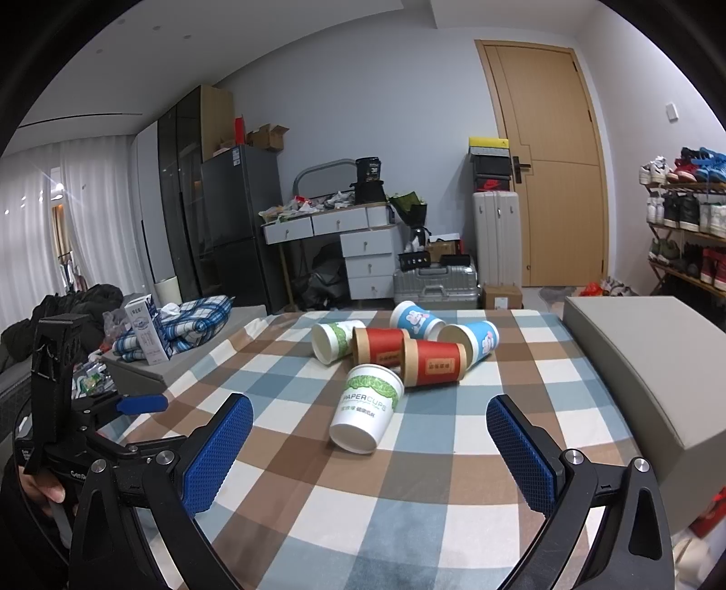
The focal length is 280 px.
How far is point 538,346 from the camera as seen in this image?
411mm

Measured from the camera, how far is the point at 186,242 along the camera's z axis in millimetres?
2167

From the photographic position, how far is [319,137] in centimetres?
193.6

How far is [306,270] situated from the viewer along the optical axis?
2.30 m

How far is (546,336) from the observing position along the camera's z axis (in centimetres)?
43.8

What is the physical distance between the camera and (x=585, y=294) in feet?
4.81

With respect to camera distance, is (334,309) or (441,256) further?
(334,309)

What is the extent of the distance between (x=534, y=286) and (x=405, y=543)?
7.161ft

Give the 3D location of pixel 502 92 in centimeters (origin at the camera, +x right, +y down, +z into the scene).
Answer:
(98.0, -166.0, 142.4)

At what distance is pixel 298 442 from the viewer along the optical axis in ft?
0.95

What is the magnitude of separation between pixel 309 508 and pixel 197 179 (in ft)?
8.89

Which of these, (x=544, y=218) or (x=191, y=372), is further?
(x=544, y=218)

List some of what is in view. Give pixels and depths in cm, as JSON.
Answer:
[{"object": "white-green cup", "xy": [368, 414], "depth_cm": 25.8}, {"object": "milk carton", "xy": [146, 329], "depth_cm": 39.3}]

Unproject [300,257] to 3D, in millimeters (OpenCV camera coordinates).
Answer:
(-602, -487, 2292)

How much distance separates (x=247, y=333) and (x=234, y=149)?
1.81m

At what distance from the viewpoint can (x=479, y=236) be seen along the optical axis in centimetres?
150.3

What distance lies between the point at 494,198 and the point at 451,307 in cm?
69.0

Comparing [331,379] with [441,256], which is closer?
[331,379]
